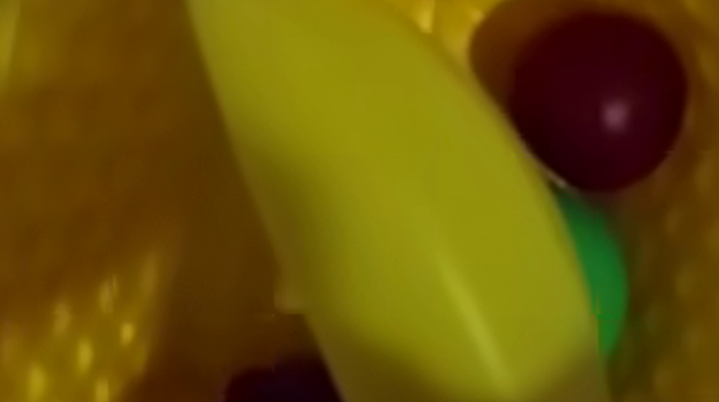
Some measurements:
1. which of the spot at pixel 202,222 and the spot at pixel 69,390 does the camera see from farther away
The spot at pixel 202,222
2. How far away does the spot at pixel 235,340 sit from the point where this was shot? Measure in cm.
28.5 cm
3. How long would a straight line from the spot at pixel 647,13 to the spot at pixel 69,390 be? Measure in cm.
18.4 cm
4. checking depth order, the spot at pixel 672,204 or the spot at pixel 124,46 nearer the camera?
The spot at pixel 124,46
5. what depth is the spot at pixel 647,13 at
Measure in cm.
25.5 cm
6. Quick one: depth of the spot at pixel 172,229? Measure in cm.
27.2 cm
7. What is the true 3D distance from the spot at pixel 202,222 to the spot at pixel 172,229? Measure in cm.
1.0 cm
